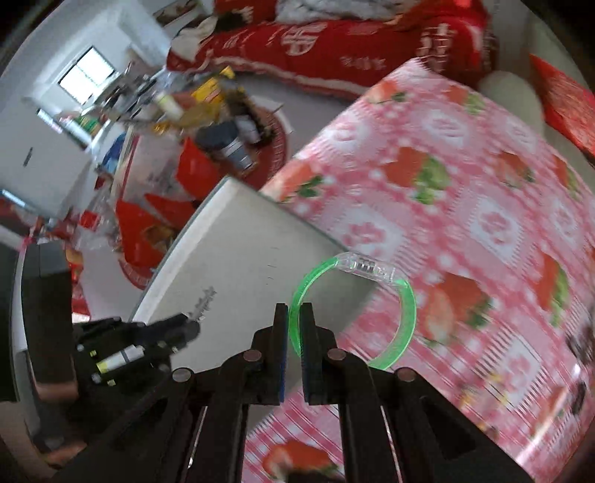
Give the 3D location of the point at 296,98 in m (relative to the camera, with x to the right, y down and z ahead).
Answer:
(0.026, -0.926, 1.138)

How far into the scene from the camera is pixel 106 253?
1412 mm

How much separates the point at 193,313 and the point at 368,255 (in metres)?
0.22

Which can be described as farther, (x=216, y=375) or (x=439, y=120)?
(x=439, y=120)

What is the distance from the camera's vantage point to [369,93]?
0.29m

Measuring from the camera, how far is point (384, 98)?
0.979ft

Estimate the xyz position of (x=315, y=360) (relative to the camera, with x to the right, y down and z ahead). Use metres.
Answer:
(0.009, 0.040, 0.079)

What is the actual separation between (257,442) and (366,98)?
0.51 meters

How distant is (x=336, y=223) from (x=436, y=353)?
0.18 metres

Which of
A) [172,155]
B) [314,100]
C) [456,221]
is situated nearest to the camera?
[456,221]

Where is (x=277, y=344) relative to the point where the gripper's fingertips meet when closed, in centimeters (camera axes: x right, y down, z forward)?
(-0.7, 0.0, -4.2)

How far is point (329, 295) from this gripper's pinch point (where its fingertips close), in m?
0.11

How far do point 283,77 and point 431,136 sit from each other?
1262 millimetres

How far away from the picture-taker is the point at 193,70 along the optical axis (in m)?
1.62

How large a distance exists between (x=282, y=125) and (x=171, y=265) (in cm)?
57.2

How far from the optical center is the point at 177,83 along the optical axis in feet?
6.28

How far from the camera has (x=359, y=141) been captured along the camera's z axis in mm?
292

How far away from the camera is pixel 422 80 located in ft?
0.97

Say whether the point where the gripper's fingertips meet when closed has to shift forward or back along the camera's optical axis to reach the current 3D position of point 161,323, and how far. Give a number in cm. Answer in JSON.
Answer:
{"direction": "forward", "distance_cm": 4.5}

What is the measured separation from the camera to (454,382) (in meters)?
0.16

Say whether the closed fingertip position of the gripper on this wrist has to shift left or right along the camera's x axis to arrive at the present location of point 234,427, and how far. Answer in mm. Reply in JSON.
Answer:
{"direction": "left", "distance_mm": 17}

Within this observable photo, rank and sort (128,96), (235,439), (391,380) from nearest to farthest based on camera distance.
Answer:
(235,439), (391,380), (128,96)

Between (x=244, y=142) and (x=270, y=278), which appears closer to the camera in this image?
(x=270, y=278)

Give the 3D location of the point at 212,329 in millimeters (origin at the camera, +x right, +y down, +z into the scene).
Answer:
(-94, 90, 251)

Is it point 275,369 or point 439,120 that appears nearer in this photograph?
point 275,369

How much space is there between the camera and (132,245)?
1.333 ft
